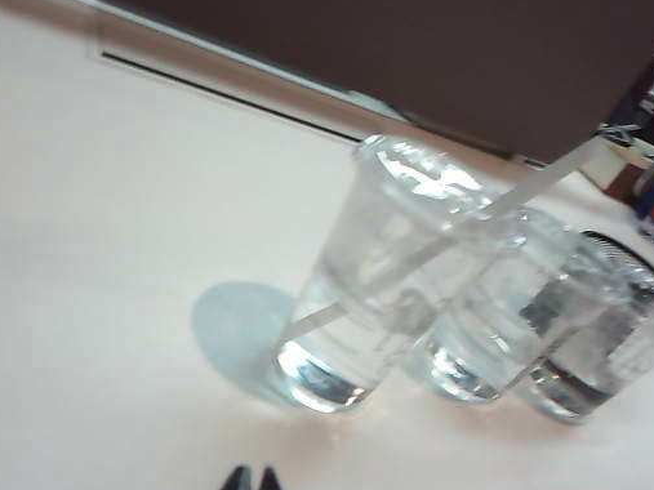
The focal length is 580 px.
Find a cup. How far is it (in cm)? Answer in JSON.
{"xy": [410, 235], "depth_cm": 27.1}
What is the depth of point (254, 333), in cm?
37.4
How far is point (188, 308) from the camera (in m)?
0.36
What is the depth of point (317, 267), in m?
0.33
